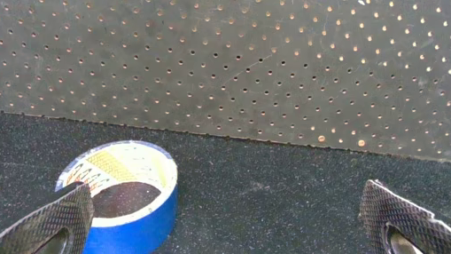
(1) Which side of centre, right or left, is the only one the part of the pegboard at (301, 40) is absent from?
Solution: left
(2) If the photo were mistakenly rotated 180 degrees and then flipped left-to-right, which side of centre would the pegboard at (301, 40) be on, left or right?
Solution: right
